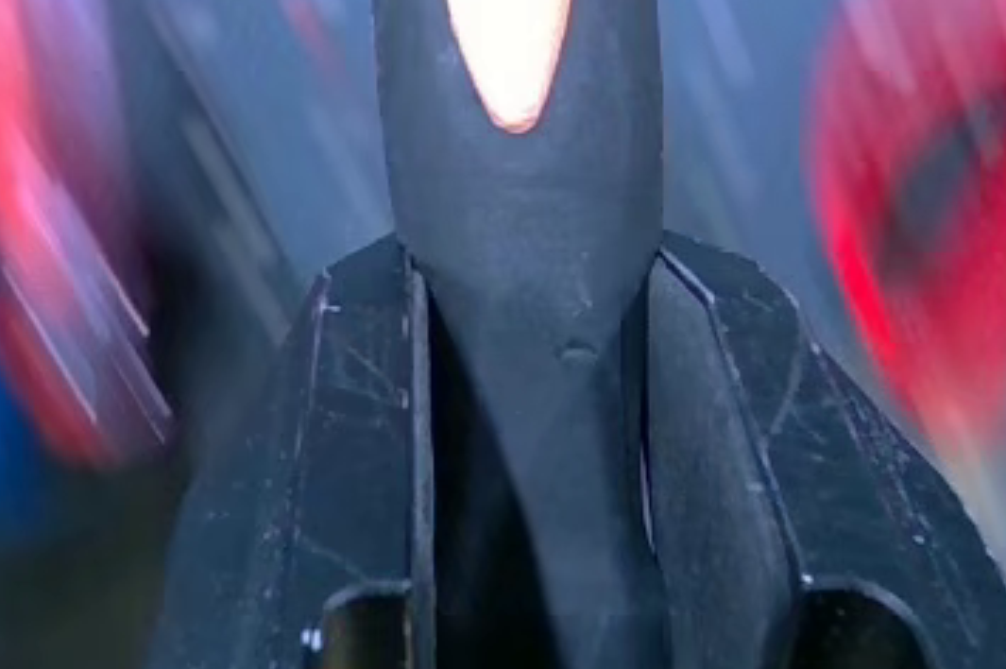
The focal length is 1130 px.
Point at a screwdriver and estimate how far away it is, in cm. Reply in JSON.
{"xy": [508, 12], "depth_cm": 8.6}
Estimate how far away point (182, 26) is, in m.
0.21
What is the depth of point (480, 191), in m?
0.09
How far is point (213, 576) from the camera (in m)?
0.06
